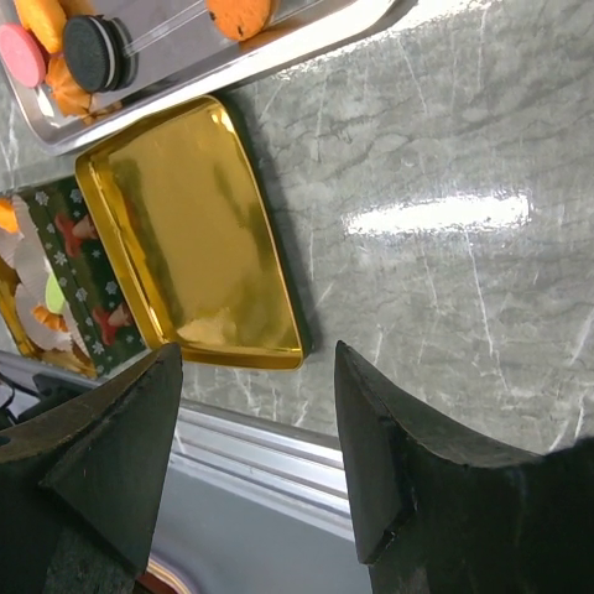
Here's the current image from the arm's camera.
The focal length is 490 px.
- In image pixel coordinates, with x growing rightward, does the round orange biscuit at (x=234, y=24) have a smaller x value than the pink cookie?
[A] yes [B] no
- [B] no
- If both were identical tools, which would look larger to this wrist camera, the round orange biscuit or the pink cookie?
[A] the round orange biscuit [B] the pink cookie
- [A] the round orange biscuit
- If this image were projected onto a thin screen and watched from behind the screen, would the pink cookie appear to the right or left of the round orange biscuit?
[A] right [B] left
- [A] right
